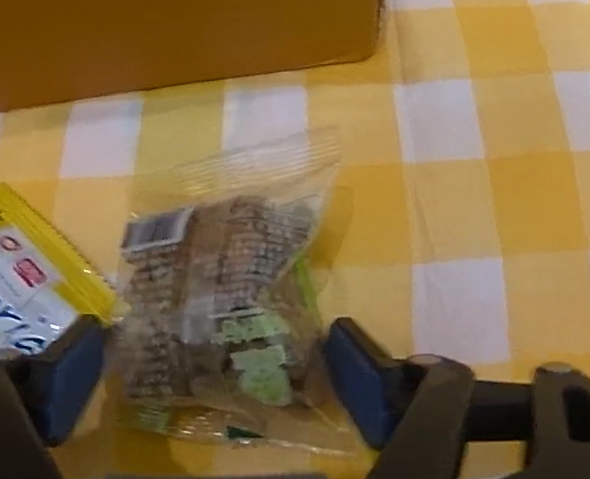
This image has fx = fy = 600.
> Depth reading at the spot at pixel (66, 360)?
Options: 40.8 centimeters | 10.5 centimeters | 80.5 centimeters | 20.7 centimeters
10.5 centimeters
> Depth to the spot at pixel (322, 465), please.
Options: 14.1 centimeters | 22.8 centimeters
14.1 centimeters
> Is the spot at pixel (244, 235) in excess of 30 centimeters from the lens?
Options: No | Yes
No
